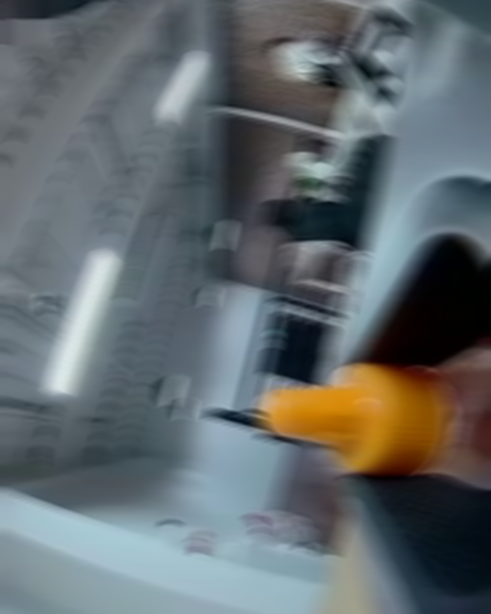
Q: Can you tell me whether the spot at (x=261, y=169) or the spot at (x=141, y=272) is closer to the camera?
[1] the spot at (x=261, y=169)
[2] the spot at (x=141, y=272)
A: 2
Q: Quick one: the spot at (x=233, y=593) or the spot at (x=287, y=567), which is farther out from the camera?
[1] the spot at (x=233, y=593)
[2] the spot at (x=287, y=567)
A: 2
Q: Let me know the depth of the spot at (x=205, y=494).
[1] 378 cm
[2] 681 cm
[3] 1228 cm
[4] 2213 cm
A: 1
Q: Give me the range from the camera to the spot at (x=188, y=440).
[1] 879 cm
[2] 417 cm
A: 2
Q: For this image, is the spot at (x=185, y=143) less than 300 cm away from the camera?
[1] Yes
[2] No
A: 2
